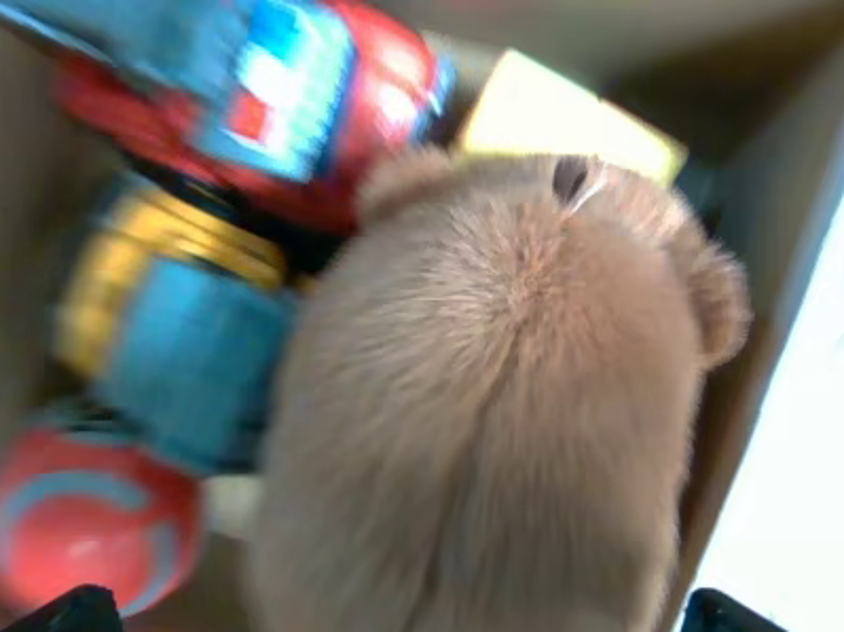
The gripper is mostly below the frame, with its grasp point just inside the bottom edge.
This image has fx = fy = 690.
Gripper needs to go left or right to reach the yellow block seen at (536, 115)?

right

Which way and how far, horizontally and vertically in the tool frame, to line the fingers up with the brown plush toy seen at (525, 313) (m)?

right 0.021 metres and up 0.036 metres

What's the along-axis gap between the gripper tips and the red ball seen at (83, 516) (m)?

0.066 metres

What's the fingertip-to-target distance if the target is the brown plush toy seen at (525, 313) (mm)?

49 millimetres

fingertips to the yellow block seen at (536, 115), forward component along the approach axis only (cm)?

10.9 centimetres

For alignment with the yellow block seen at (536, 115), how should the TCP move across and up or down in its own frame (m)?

right 0.037 metres and up 0.057 metres

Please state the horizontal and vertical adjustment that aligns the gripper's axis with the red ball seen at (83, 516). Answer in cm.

left 7.4 centimetres and down 3.2 centimetres

